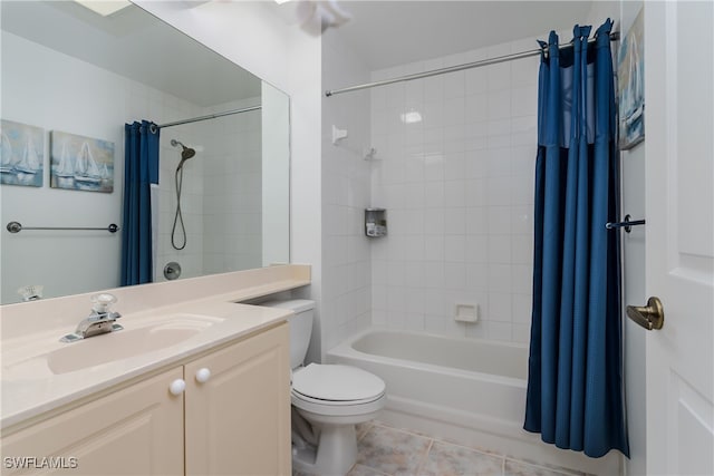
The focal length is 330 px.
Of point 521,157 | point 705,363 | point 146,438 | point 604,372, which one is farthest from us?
point 521,157

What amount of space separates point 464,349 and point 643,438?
1222mm

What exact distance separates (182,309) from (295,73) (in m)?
1.56

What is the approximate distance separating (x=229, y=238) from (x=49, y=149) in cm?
80

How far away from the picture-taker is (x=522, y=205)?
2.28 meters

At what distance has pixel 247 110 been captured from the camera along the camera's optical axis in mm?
1830

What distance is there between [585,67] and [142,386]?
1.98m

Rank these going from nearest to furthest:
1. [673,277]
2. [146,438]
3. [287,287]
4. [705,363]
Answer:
[705,363]
[673,277]
[146,438]
[287,287]

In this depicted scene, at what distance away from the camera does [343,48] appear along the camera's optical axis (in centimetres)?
228

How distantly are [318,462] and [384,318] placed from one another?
4.14 feet

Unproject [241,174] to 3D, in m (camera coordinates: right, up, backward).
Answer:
(-0.64, 0.35, -1.83)

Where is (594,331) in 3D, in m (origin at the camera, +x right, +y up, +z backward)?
(0.97, -0.38, -1.36)

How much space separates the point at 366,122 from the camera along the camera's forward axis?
2.65 m

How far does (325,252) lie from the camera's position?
6.72ft

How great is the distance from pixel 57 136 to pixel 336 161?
140 cm

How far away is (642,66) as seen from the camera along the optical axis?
1104 millimetres

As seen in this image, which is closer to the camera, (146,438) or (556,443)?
(146,438)

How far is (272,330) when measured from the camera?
1.13m

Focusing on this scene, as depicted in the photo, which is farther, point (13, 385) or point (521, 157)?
point (521, 157)

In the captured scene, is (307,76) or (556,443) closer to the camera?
(556,443)

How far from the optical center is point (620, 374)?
1402 mm

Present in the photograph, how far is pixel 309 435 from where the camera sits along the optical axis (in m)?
1.71

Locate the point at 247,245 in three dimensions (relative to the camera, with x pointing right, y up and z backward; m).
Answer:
(-0.61, -0.04, -1.83)
